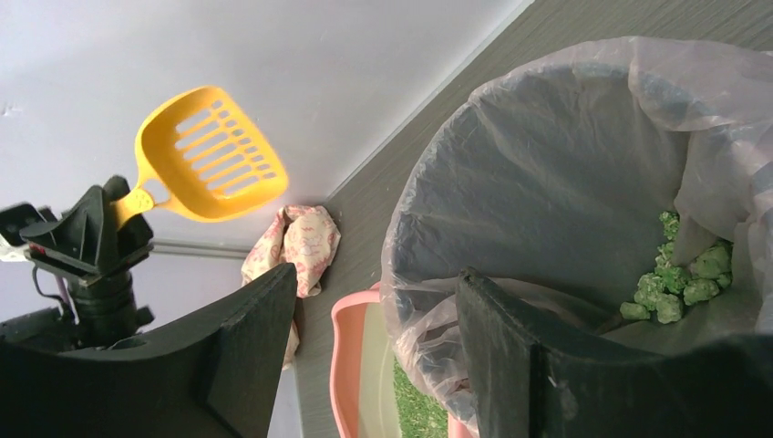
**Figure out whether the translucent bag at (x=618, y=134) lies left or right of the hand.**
Right.

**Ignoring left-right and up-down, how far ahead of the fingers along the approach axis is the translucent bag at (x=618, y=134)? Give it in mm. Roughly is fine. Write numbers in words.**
One hundred twenty-three millimetres.

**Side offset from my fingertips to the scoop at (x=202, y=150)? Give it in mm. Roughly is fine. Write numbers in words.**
One hundred forty-five millimetres left.

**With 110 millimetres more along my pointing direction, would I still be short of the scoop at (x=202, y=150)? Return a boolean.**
True

